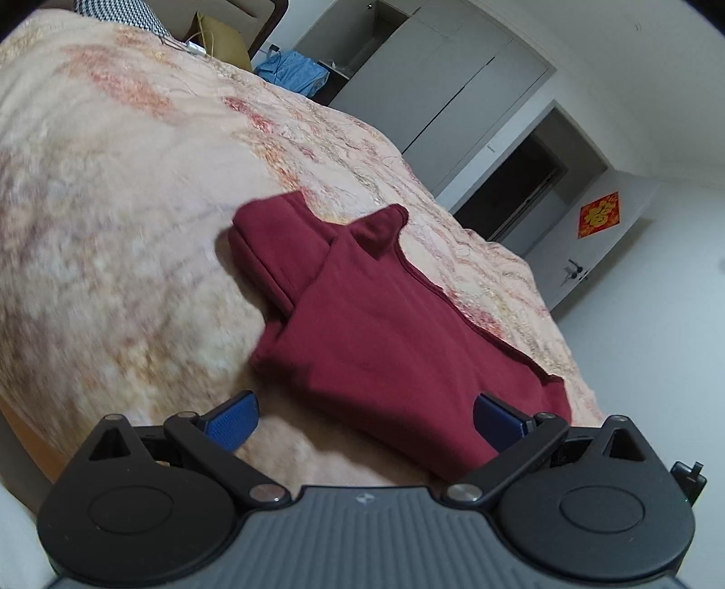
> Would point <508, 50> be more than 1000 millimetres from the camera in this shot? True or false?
True.
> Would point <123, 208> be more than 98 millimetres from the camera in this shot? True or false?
True.
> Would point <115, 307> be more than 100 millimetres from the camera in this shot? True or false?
True.
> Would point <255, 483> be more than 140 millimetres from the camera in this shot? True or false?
False.
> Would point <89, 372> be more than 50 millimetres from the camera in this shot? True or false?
True.
